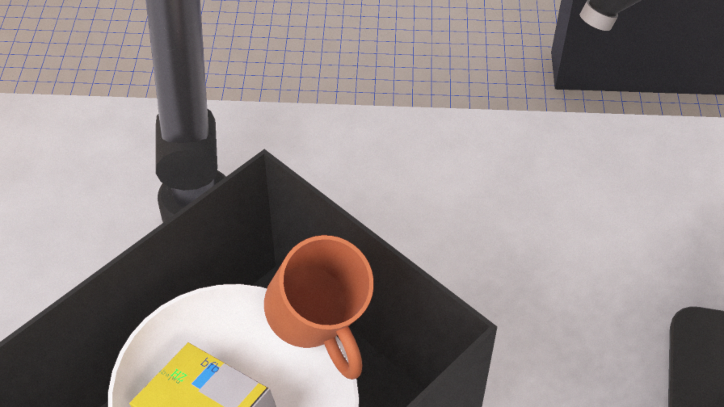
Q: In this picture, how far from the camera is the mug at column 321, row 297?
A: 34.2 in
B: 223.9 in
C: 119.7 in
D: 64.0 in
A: A: 34.2 in
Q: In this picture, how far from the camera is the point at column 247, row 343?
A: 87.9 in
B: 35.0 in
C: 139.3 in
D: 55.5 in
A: B: 35.0 in
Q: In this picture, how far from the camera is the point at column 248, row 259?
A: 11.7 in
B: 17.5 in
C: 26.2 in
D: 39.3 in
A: D: 39.3 in
